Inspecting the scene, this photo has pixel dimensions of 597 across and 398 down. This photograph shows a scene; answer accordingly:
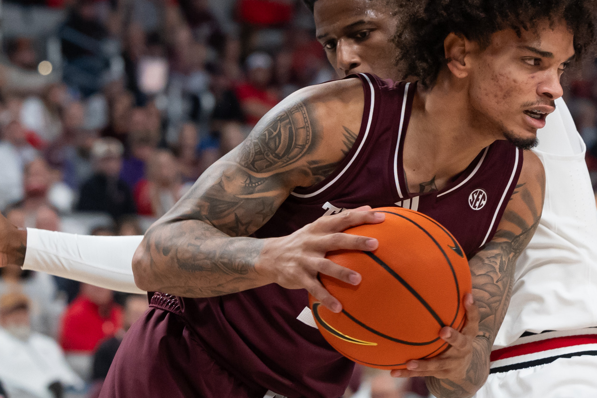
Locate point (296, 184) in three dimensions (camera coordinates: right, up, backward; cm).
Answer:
(0, 4, -258)

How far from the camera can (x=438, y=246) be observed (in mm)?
2317

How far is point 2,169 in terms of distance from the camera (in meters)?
8.89

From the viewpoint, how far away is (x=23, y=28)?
11.8 meters

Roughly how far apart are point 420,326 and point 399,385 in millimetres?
4888

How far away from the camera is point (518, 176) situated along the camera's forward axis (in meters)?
2.80

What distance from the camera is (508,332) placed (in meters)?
2.98

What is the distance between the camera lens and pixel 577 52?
9.38 ft

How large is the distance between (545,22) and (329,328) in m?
0.98

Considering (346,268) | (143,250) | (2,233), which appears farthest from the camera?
(2,233)

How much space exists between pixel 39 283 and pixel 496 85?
5.49m

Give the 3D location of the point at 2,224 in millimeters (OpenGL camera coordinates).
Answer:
(-912, -77, -3155)

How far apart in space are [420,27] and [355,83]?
31 cm

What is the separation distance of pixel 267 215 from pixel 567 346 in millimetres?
998

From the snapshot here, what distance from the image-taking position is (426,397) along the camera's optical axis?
747 cm

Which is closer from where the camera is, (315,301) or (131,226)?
(315,301)

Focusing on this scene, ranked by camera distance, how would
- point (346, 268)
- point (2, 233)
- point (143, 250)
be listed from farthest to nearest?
point (2, 233) > point (143, 250) > point (346, 268)

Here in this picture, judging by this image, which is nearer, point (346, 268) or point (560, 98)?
point (346, 268)

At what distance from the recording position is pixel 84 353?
23.4 ft

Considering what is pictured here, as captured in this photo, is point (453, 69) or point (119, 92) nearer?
point (453, 69)

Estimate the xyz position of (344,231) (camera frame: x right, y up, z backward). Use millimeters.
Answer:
(100, -70, -2243)

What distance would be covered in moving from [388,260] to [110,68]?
9304 millimetres

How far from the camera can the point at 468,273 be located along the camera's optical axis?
7.81 ft
